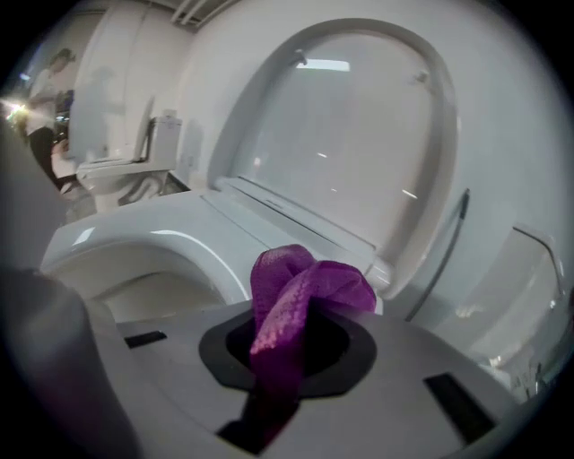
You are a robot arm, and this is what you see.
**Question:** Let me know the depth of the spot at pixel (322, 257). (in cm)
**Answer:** Approx. 19.0 cm.

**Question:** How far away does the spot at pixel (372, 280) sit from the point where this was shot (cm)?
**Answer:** Approx. 16.4 cm.

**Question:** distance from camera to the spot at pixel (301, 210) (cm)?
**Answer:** Approx. 23.6 cm.

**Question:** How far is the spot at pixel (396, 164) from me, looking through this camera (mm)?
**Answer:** Approx. 165 mm.

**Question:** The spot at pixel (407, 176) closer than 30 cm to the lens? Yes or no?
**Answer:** Yes.

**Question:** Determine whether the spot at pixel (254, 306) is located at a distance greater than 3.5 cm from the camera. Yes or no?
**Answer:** Yes.

